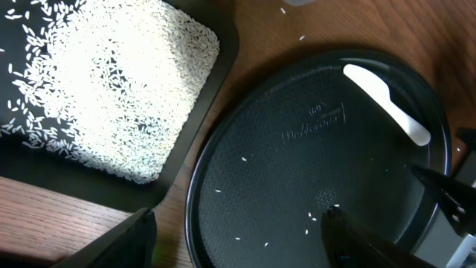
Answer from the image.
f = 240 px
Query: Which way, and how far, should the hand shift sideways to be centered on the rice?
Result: Left 11.3 cm.
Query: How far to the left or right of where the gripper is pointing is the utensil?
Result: Right 18.1 cm.
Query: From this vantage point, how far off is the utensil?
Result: 29.5 cm.
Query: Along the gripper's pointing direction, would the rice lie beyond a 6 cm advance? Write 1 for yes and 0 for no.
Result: 1
